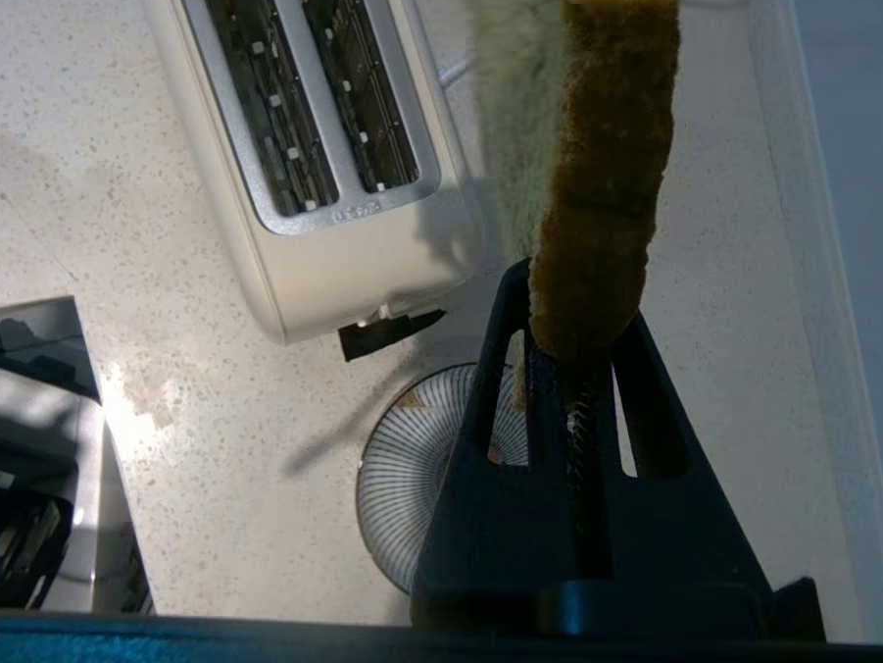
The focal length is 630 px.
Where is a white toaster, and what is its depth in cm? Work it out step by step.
Position in the image: (289, 36)
Endpoints: (197, 160), (437, 82)
Apparent size = √((437 − 197)² + (160 − 82)²) = 252 px
Physical size ≈ 12.4 cm
Depth = focal length × physical size ÷ apparent size = 630 × 12.4 ÷ 252 = 31.0 cm
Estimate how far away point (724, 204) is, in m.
0.595
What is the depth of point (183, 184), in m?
0.433
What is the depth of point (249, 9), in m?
0.301
